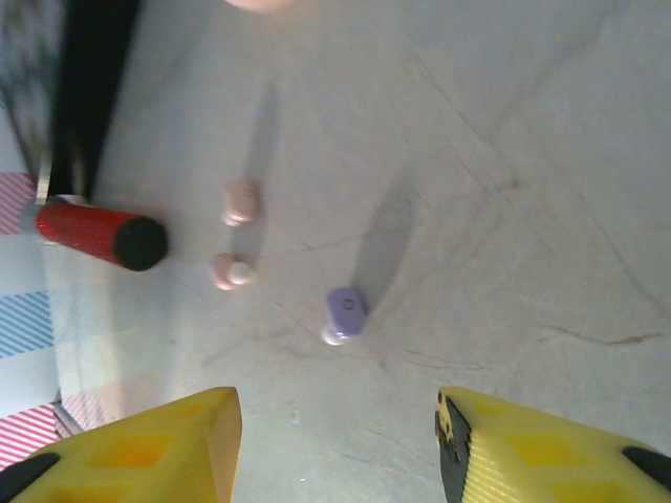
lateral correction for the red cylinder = Left.
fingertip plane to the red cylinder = 20 centimeters.
